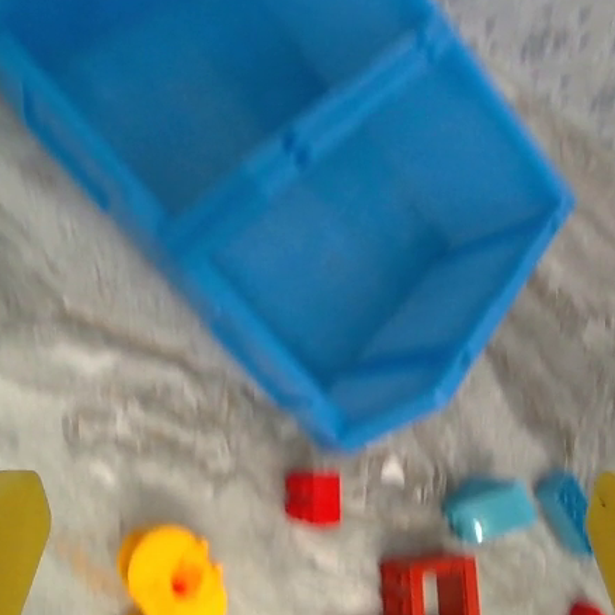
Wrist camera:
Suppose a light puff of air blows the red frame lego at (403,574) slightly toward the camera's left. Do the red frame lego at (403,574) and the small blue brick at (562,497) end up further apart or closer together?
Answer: further apart
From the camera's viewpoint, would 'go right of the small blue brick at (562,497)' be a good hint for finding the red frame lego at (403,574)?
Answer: no
